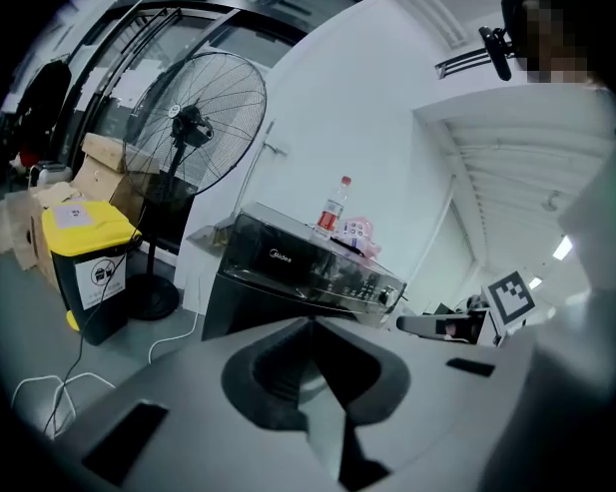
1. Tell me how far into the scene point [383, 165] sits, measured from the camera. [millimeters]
1107
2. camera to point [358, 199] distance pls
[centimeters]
112.9
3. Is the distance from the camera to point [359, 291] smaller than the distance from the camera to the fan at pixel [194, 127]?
yes
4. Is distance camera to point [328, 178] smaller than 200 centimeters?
yes
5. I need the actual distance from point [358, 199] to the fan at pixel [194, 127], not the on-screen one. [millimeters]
1139
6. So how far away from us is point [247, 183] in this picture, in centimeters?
83.1
